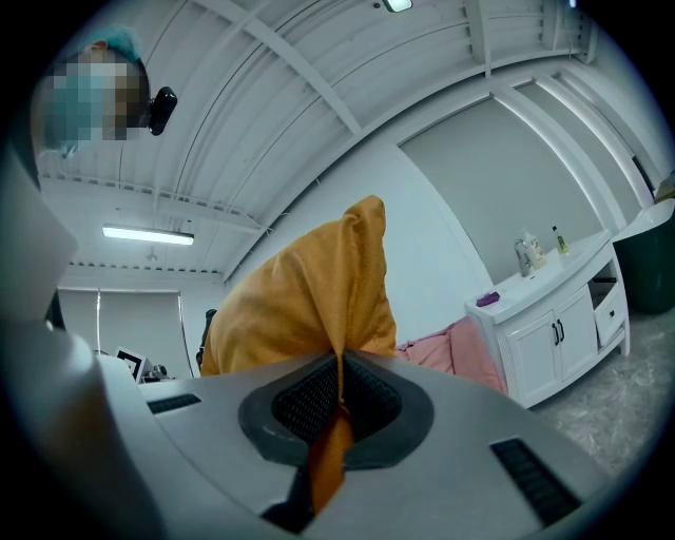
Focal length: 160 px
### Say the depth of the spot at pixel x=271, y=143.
Roughly 1.361 meters

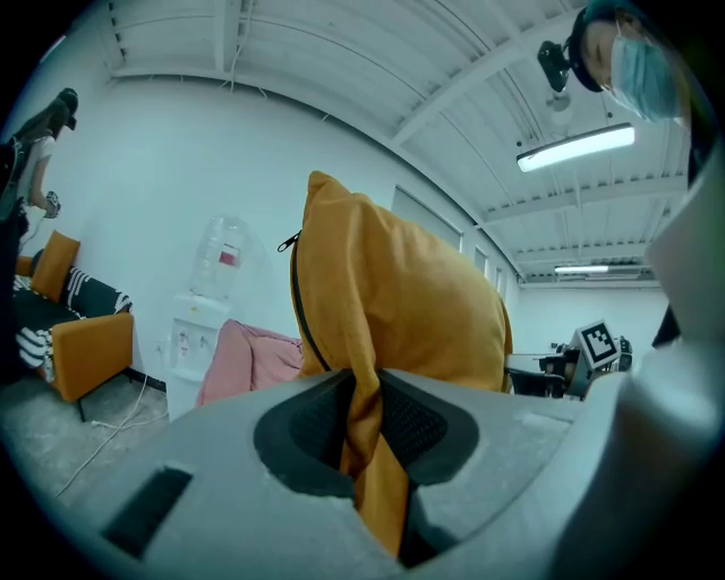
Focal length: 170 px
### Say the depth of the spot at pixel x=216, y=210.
Roughly 0.935 meters

